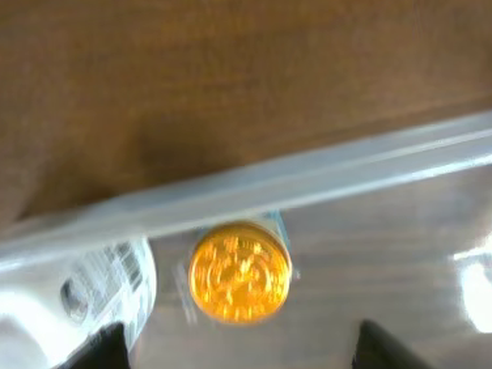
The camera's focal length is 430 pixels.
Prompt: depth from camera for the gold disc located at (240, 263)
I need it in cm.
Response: 16.5 centimetres.

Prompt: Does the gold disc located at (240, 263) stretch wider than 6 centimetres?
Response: No.

